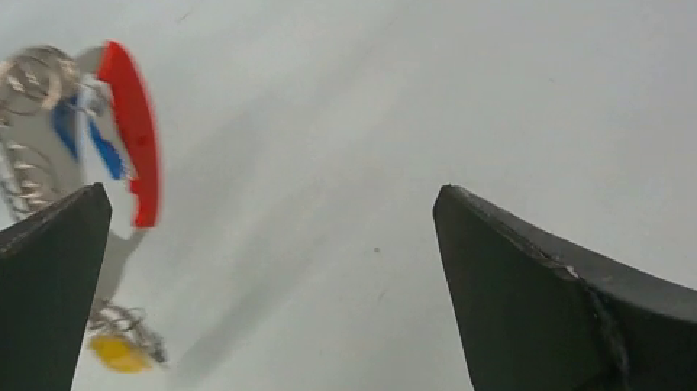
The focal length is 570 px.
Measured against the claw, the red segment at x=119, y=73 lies left.
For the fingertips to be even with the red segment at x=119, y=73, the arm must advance 4.3 in.
